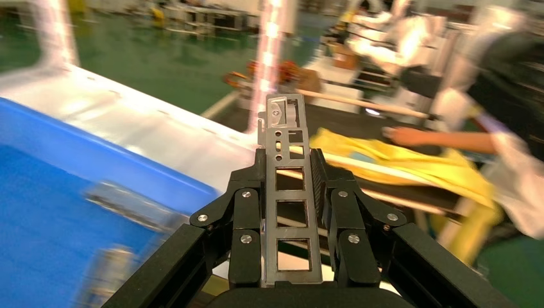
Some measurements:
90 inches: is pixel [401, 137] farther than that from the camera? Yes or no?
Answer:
no
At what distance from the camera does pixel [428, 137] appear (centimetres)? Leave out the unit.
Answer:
121.5
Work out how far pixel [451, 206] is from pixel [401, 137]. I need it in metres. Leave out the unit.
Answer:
0.409
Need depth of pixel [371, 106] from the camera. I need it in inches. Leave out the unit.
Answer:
63.5
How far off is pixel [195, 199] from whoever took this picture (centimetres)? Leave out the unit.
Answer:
35.7
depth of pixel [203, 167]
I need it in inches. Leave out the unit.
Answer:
19.5
